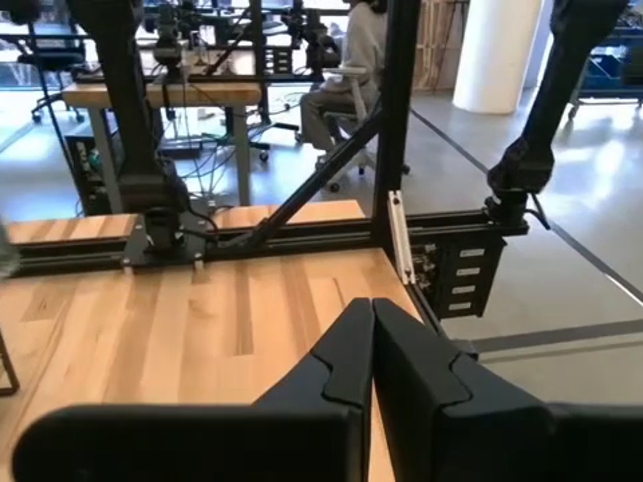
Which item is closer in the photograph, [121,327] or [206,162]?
[121,327]

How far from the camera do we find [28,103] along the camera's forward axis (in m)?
4.080

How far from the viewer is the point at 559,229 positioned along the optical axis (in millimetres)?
2576

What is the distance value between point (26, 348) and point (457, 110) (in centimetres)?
491.5

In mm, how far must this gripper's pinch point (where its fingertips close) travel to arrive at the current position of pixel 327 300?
545

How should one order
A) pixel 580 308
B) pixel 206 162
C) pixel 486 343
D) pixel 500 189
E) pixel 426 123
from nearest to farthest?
pixel 500 189 → pixel 486 343 → pixel 580 308 → pixel 206 162 → pixel 426 123

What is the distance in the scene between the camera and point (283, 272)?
2.329ft

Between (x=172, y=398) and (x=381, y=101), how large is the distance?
49.4 centimetres

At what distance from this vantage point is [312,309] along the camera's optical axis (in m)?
0.630

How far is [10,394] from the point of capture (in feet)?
1.631

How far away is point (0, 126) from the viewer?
3728mm

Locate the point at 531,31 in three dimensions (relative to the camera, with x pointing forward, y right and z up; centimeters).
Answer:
(402.2, 197.9, 198.0)

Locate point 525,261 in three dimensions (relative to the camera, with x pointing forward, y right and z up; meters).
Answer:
(2.285, 1.094, -0.111)

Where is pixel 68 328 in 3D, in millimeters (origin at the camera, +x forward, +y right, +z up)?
(590, -341, -118)

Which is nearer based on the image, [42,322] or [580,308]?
[42,322]

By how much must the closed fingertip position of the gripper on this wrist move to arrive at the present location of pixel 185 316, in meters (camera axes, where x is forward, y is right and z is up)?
(0.505, -0.204, -0.086)

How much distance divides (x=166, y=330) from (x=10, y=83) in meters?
4.641

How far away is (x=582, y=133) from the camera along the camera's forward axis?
13.903ft

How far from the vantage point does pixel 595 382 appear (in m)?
1.594

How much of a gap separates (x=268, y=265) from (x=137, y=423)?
27.31 inches

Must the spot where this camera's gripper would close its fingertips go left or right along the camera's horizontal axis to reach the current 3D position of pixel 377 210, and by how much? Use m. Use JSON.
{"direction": "right", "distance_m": 0.083}

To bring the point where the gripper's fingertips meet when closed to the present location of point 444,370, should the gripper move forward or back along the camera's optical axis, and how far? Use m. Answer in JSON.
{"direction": "back", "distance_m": 0.041}

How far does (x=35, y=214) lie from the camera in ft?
8.176

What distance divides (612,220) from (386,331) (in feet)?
10.480

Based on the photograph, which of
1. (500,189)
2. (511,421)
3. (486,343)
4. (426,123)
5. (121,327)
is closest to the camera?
(511,421)

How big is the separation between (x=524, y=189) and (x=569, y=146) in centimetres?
373.6

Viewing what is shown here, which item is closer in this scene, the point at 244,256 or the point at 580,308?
the point at 244,256
